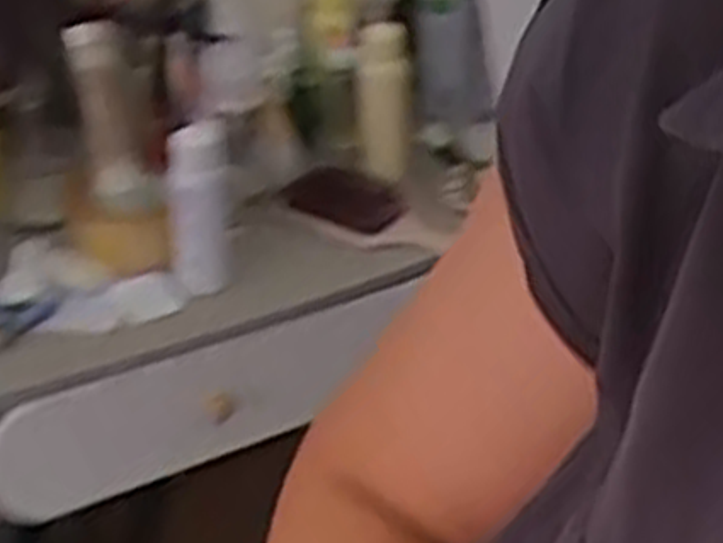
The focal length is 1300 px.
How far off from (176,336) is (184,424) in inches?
3.03

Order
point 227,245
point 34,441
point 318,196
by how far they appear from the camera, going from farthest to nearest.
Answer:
point 318,196 → point 227,245 → point 34,441

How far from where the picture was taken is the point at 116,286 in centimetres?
109.1

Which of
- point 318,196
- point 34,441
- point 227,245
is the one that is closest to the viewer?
point 34,441

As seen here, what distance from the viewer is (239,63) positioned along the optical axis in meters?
1.151

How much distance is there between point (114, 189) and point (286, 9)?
0.823 ft

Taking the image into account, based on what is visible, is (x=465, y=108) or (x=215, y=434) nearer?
(x=215, y=434)

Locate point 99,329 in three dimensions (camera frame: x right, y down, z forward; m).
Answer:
(-0.210, 0.047, 1.051)

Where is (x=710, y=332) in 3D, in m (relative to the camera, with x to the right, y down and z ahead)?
(0.062, 0.011, 0.228)

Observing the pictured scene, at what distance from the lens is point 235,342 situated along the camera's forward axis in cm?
108.9

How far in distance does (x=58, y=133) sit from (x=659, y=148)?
974 millimetres

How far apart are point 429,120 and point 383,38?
157mm

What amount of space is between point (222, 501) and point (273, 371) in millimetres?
328

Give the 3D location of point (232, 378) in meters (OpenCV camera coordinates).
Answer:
(-0.108, 0.090, 1.092)

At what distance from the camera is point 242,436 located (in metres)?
1.122

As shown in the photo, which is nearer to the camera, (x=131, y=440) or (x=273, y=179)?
(x=131, y=440)

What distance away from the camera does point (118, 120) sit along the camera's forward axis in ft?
3.764

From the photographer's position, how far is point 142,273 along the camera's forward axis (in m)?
1.107

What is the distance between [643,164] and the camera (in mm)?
249

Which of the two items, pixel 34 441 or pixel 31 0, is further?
pixel 31 0

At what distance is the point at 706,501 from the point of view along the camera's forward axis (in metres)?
0.223

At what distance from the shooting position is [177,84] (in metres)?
1.134

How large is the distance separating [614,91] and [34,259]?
2.998 feet
